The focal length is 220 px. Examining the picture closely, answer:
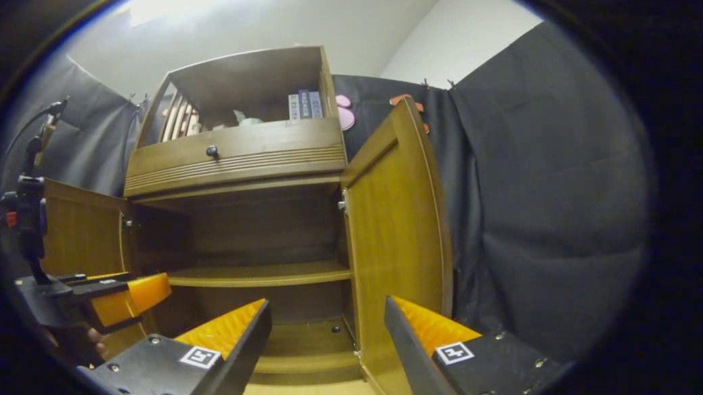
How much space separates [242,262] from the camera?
683mm

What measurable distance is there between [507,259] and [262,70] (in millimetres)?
1340

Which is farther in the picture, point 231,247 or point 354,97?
point 354,97

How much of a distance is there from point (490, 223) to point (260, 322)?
3.589 feet

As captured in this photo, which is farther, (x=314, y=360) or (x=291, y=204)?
(x=291, y=204)

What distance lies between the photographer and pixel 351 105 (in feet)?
3.148

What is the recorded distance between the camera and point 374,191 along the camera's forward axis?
0.295m

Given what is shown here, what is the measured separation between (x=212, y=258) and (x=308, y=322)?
1.562ft

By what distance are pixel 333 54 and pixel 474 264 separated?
247.9cm

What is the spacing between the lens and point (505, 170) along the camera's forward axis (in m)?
0.825

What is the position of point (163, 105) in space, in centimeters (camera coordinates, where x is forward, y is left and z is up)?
(48.0, 64.2, 39.7)

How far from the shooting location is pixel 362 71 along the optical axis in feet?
7.336

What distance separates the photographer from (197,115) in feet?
2.379

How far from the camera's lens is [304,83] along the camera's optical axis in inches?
29.30

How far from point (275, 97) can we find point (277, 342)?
107.5 centimetres

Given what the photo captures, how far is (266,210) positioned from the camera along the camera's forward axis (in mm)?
737

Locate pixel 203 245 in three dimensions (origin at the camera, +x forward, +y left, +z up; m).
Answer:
(0.648, 0.545, -0.197)

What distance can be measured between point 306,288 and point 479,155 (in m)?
1.084

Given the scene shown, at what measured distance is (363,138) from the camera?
3.061ft

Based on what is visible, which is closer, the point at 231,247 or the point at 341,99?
the point at 231,247

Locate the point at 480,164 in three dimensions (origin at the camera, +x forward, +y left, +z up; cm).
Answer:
(97.4, -67.4, 20.5)

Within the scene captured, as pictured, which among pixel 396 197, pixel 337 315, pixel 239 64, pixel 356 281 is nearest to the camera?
pixel 396 197

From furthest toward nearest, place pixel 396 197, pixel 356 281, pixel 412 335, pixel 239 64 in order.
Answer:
pixel 239 64
pixel 356 281
pixel 396 197
pixel 412 335
